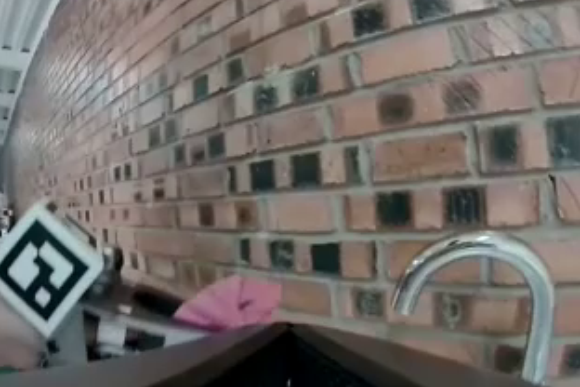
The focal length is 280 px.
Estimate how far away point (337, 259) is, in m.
0.366
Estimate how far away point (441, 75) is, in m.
0.280
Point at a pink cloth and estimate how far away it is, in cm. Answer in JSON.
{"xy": [235, 302], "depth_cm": 22.9}
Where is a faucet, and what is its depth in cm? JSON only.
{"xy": [512, 250], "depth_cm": 18.5}
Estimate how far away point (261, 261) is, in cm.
44.0
